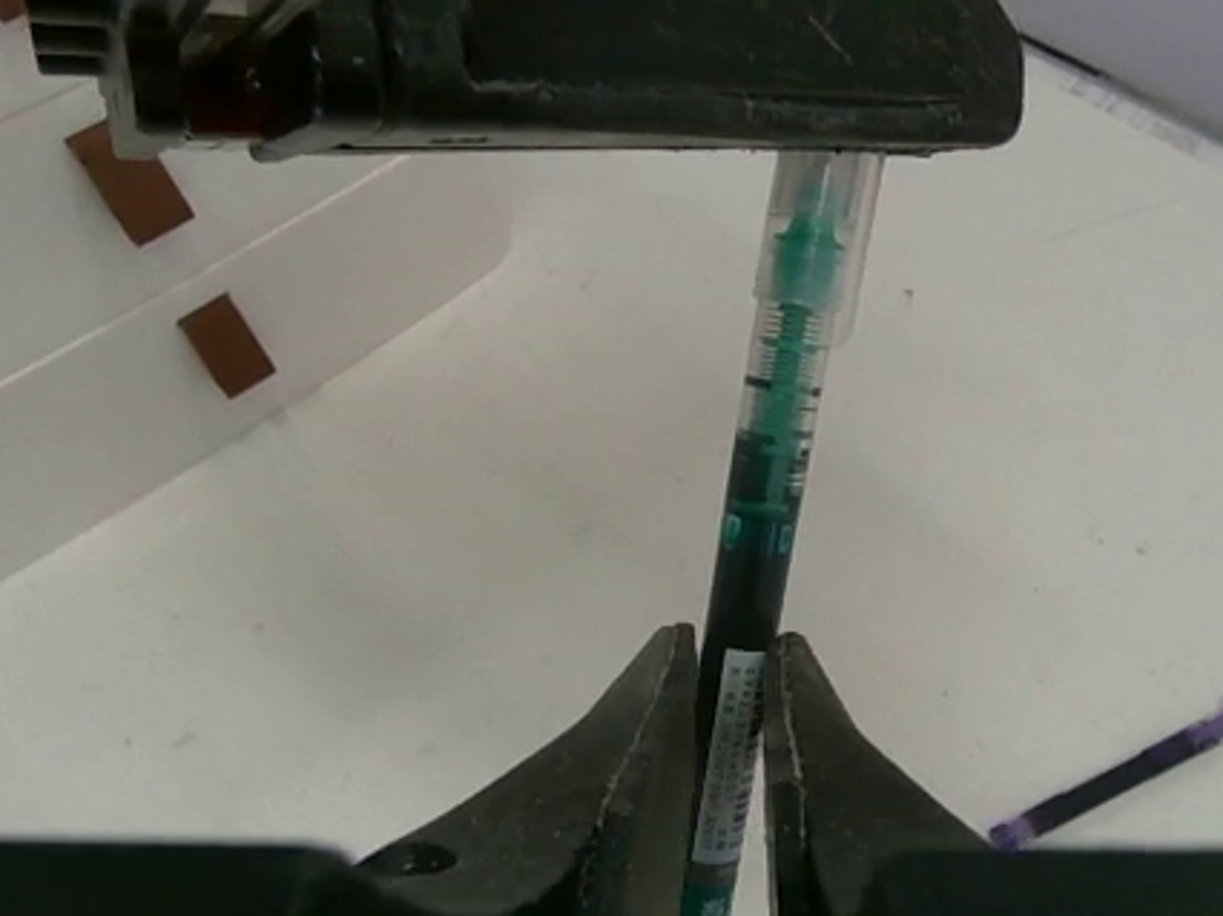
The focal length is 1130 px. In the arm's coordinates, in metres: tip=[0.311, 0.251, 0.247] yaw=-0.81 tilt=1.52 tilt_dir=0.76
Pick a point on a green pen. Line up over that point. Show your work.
Green pen: pixel (773, 403)
Going straight down, the gripper lands at: (731, 658)
Error right in the image ≈ 0.005 m
Error up in the image ≈ 0.016 m
Image right, in the arm's axes = (cos(yaw), sin(yaw)) = (cos(-0.81), sin(-0.81)) = (0.689, -0.724)
Image up, in the arm's axes = (-sin(yaw), cos(yaw)) = (0.724, 0.689)
Move = error right * image right + error up * image up = 0.005 * (0.689, -0.724) + 0.016 * (0.724, 0.689) = (0.015, 0.007) m
New position = tip + move = (0.311, 0.251) + (0.015, 0.007) = (0.326, 0.258) m
Length of the move = sqrt(0.015^2 + 0.007^2) = 0.017 m
Lined up to begin with (within 0.02 m)? 0.017 < 0.02, so yes
